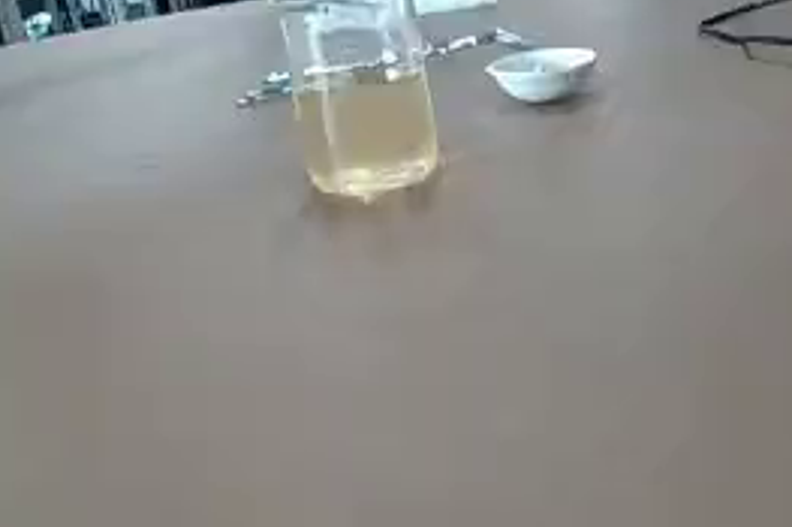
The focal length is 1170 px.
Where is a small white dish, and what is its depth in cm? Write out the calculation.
Pixel: (552, 73)
Edge pixels: (492, 76), (588, 76)
Size in pixels = 588 - 492 = 96 px
Physical size: about 5.9 cm
Depth = focal length * physical size / size in pixels = 1170 * 5.9 / 96 = 71.9 cm
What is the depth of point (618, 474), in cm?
30.8
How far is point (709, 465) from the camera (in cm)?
30.4
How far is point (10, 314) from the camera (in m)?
0.510
